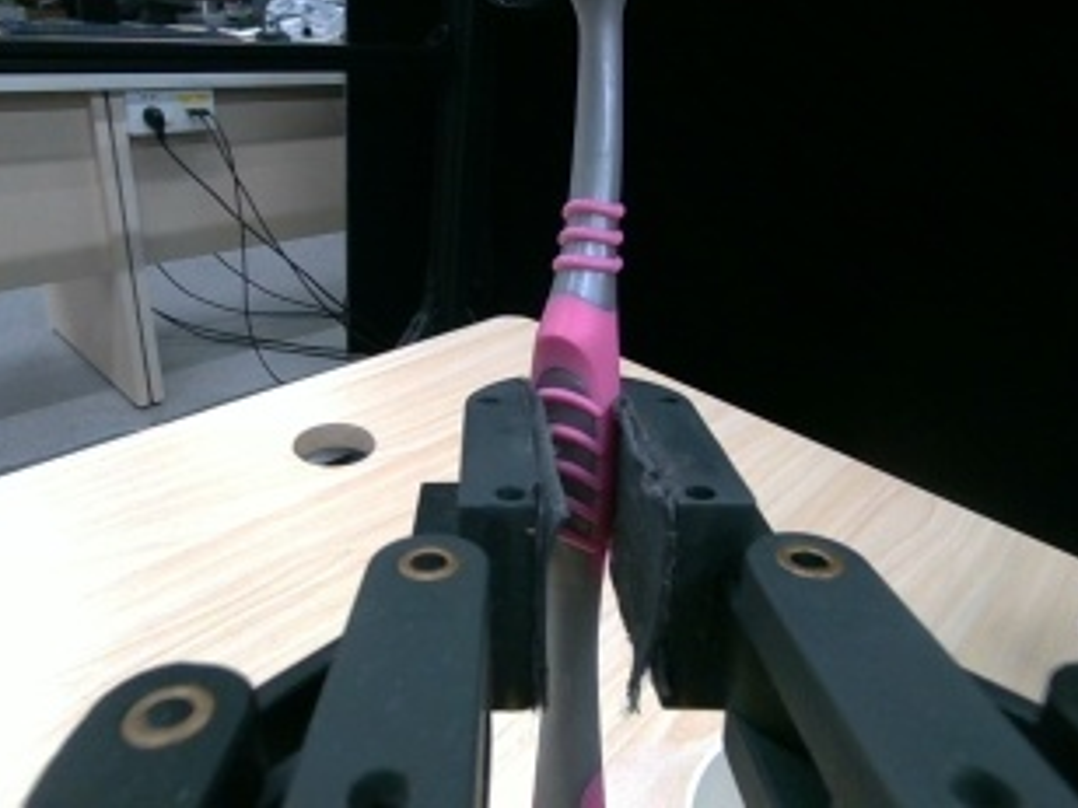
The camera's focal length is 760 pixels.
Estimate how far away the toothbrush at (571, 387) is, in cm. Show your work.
Real size ≈ 1.1 cm
Edge pixels: (535, 386), (616, 389)
Size in the image = √((616 − 535)² + (389 − 386)²) = 81 px
Distance from the camera = focal length × real size ÷ size in the image = 760 × 1.1 ÷ 81 = 10.3 cm
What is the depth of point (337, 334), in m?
2.01
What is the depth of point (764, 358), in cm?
88.9
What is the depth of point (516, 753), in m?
0.29
